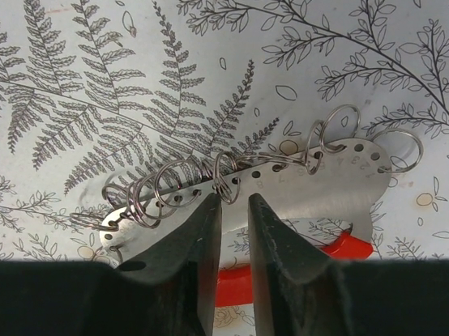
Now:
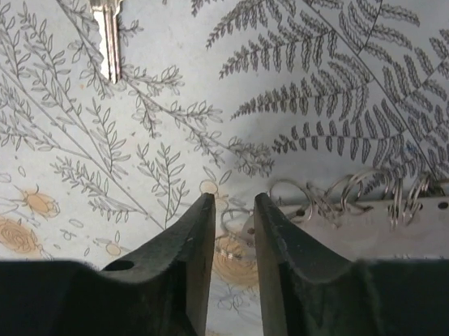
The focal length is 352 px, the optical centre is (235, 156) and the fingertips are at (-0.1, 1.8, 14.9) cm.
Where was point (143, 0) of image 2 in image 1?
out of view
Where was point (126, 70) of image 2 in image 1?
out of view
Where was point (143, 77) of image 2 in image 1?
out of view
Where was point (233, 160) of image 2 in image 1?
[88, 224]
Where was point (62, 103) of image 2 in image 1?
out of view
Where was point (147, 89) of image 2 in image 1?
out of view
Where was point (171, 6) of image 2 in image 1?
out of view
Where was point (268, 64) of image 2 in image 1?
[62, 146]
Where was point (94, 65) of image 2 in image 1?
out of view
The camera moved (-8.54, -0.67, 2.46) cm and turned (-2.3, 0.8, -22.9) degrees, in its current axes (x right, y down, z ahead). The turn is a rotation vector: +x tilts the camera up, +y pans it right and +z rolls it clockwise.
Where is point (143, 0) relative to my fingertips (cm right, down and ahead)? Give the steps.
Same point in image 1: out of view, so can't triangulate
Depth by eye ~ 13.1 cm
Right of the camera = (x - centre x) * depth / focal length = (143 - 235) * 13.1 / 352 = -3.4 cm
Down from the camera = (y - centre y) * depth / focal length = (0 - 156) * 13.1 / 352 = -5.8 cm
From the fingertips = (right, down, depth) - fingertips = (-3.4, -5.8, 13.1) - (-0.1, 1.8, 14.9) = (-3.3, -7.6, -1.8) cm
Between the fingers? no
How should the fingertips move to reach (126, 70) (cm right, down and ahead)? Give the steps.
Same point in image 1: out of view, so can't triangulate
Depth by eye ~ 14.6 cm
Right of the camera = (x - centre x) * depth / focal length = (126 - 235) * 14.6 / 352 = -4.5 cm
Down from the camera = (y - centre y) * depth / focal length = (70 - 156) * 14.6 / 352 = -3.6 cm
From the fingertips = (right, down, depth) - fingertips = (-4.5, -3.6, 14.6) - (-0.1, 1.8, 14.9) = (-4.4, -5.4, -0.3) cm
Between the fingers? no
